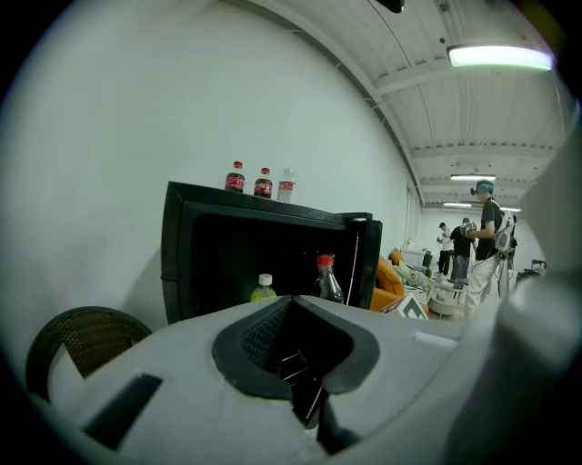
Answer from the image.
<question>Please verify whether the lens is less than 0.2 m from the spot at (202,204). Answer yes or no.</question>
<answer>Yes.</answer>
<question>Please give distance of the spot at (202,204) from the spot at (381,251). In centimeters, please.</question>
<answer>Around 205.0 cm.</answer>
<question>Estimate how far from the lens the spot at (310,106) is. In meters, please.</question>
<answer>Around 0.741 m.</answer>
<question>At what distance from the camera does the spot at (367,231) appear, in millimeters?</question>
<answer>Around 289 mm.</answer>
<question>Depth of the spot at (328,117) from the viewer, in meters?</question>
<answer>Around 0.851 m.</answer>
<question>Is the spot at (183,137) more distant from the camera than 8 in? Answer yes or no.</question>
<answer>Yes.</answer>
